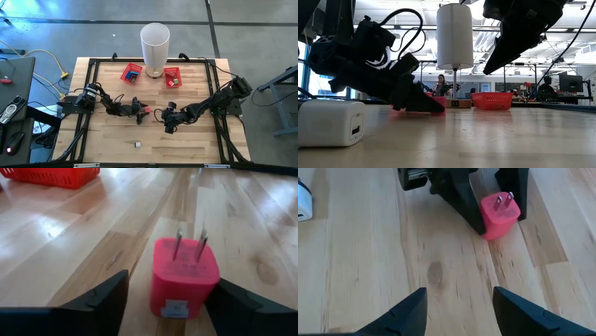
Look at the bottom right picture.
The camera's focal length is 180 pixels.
(1) Before the grasp: does the pink adapter at 499,214 fit within a 2.6 inches grip aperture?
Solution: Yes.
